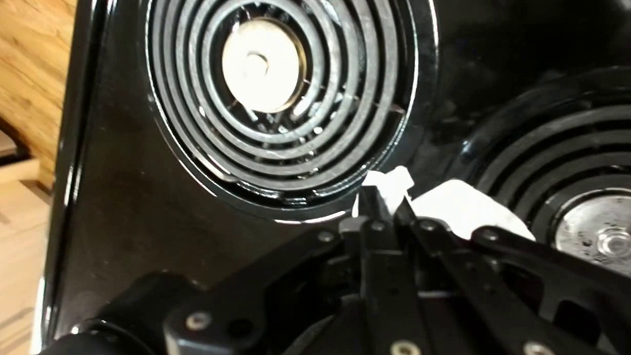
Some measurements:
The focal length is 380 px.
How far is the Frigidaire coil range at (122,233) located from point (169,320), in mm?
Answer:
358 millimeters
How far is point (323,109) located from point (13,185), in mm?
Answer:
2294 millimeters
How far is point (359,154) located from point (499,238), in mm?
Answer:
143 millimeters
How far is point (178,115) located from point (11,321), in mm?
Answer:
1922 millimeters
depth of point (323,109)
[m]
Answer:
0.255 meters
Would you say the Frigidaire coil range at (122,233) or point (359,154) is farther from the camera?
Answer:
the Frigidaire coil range at (122,233)
